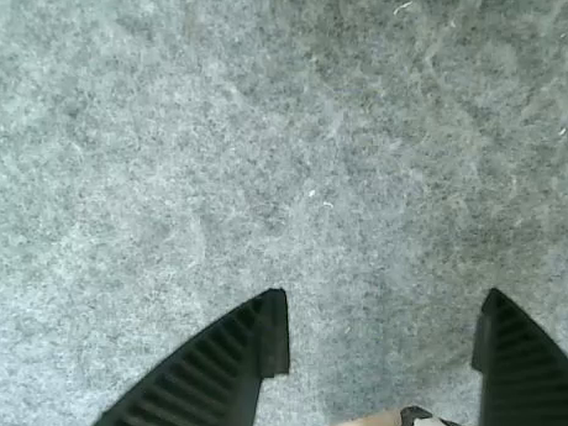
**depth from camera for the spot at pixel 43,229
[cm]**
Around 19.0 cm.

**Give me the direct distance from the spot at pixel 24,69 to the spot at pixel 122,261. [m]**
The distance is about 0.068 m.

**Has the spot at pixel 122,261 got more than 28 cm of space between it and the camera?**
no

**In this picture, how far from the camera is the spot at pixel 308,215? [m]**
Somewhere near 0.185 m.

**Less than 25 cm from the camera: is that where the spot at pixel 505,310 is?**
yes

